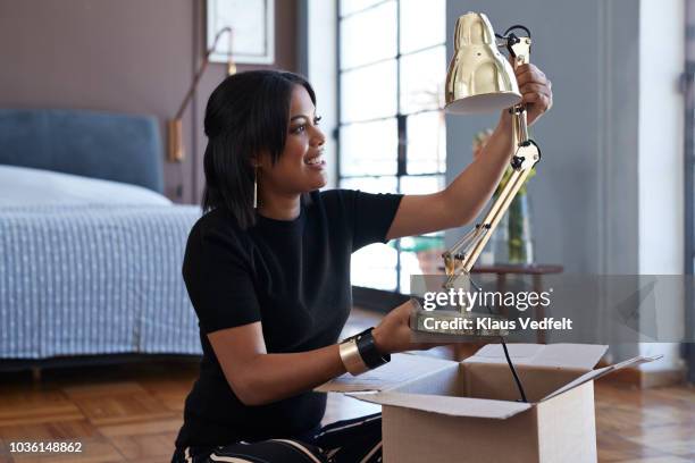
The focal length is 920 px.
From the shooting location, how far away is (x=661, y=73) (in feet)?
9.88

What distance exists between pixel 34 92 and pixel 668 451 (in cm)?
387

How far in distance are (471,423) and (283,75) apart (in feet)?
2.33

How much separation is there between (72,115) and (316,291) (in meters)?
3.77

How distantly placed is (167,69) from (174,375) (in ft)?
8.00

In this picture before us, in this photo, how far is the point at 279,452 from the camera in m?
1.28

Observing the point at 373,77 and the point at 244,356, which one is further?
the point at 373,77

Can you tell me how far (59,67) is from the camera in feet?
16.3

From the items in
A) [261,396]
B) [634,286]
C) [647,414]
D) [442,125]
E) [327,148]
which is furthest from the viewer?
[327,148]

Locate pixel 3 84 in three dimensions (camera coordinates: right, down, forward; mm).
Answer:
(-1817, -778, 4863)

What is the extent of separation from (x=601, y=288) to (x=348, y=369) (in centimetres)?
34

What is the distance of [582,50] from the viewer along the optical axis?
10.5ft

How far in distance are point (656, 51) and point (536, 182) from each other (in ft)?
2.20

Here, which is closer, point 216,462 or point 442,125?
point 216,462

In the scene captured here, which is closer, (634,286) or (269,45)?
(634,286)

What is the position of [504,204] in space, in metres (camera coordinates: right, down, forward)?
(0.18, -0.03, 1.04)

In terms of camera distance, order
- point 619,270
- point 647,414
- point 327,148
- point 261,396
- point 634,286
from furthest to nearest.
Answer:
point 327,148, point 619,270, point 647,414, point 261,396, point 634,286

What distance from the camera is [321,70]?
5504mm

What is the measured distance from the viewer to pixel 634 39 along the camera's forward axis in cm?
299

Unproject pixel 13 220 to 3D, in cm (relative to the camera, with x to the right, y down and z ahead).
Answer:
(-108, -3, 297)

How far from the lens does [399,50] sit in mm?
4828

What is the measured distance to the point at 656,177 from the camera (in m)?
3.01

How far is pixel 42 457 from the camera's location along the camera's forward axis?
7.21 ft
